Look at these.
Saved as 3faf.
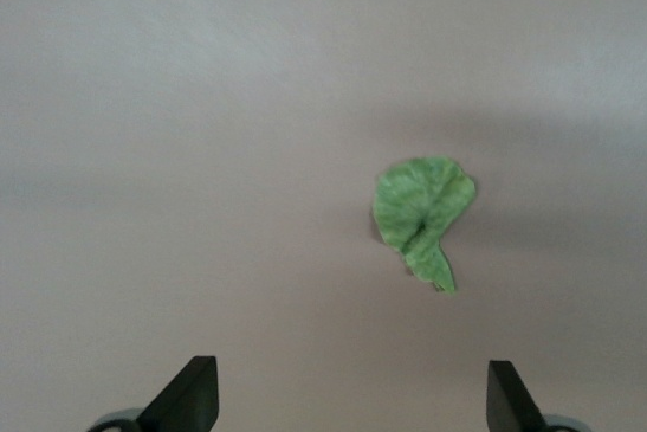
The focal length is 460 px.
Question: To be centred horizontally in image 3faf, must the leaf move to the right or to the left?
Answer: Left

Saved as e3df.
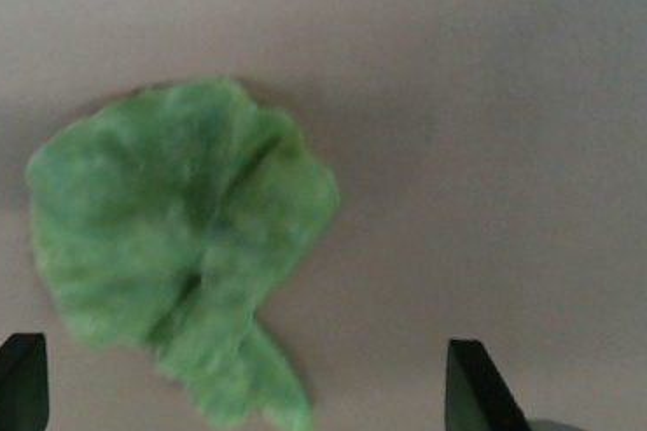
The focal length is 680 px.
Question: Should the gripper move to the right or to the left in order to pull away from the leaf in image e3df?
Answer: Right

